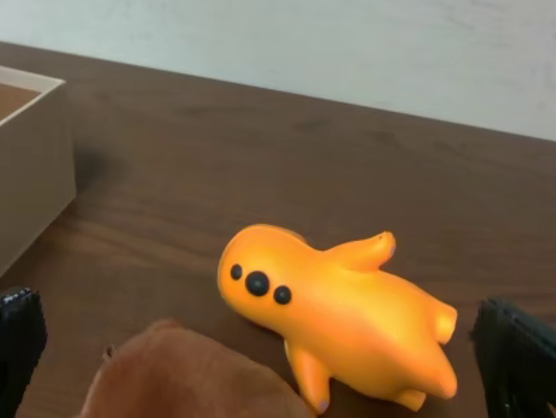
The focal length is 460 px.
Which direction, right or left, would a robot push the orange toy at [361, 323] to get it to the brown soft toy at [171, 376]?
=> left
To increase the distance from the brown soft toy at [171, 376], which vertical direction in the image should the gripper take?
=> up
